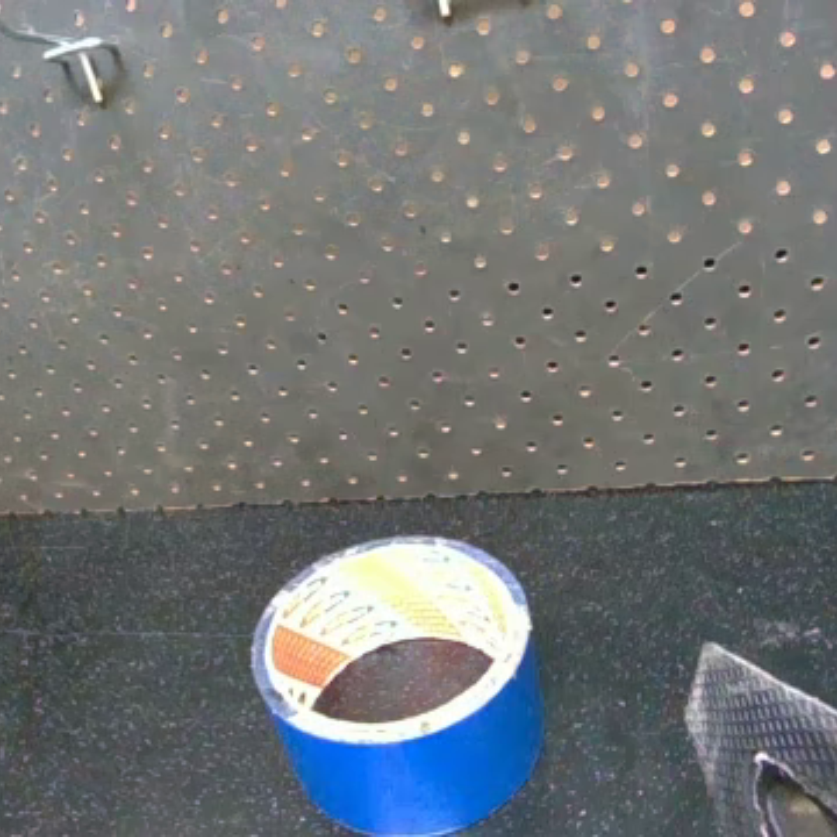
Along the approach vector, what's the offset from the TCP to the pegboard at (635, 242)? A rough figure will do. 23cm.
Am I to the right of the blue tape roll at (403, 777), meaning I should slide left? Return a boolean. False
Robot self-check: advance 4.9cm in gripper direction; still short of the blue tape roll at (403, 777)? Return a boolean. True
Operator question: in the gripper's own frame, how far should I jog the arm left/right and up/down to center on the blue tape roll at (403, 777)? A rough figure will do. 2cm right; 12cm down.
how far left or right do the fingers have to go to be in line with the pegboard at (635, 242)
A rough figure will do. 12cm right.
